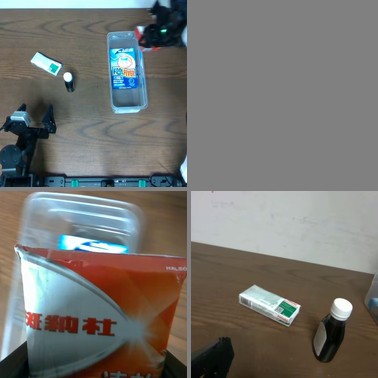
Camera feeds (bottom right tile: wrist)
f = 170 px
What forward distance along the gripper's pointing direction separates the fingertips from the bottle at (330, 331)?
The bottle at (330, 331) is 13 cm ahead.
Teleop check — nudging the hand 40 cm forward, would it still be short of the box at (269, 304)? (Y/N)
N
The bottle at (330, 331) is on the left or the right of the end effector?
Right, no doubt.
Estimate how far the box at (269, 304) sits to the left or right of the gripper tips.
It's 8 cm left.
